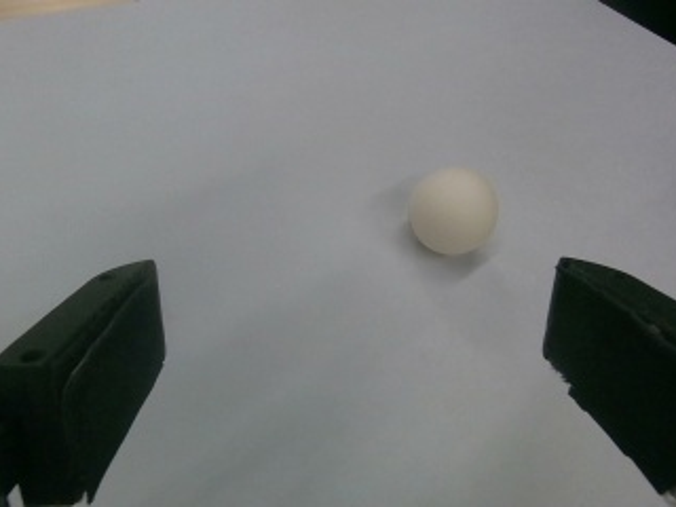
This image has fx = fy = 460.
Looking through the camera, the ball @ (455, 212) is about 19.7 cm away.
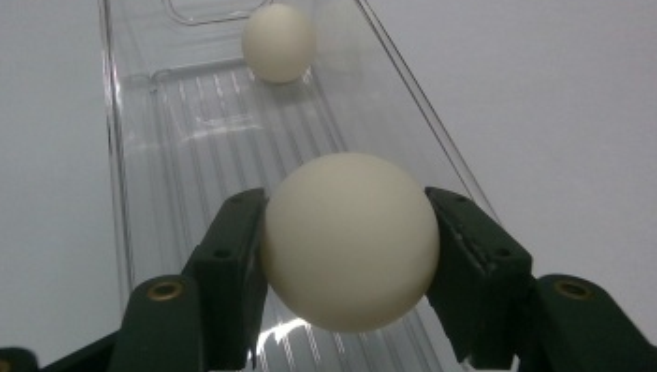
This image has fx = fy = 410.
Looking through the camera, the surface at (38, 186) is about 18.5 cm away.
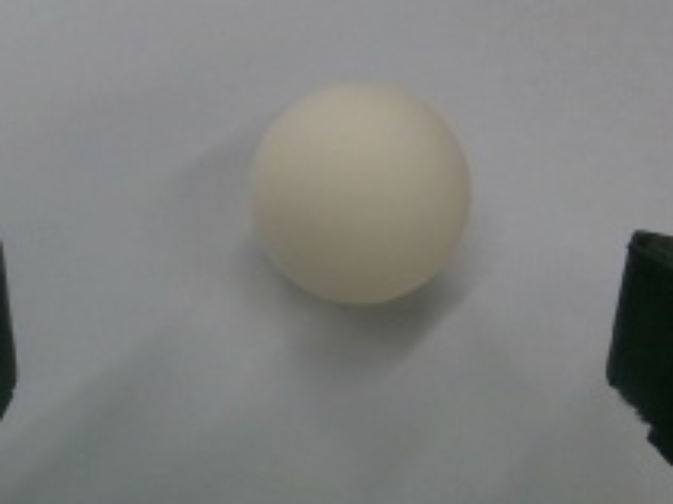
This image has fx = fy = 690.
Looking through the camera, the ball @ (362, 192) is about 10.9 cm away.
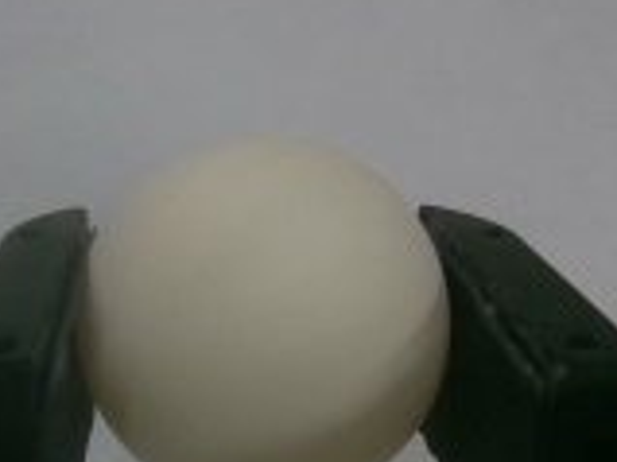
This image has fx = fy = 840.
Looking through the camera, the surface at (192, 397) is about 7.8 cm away.
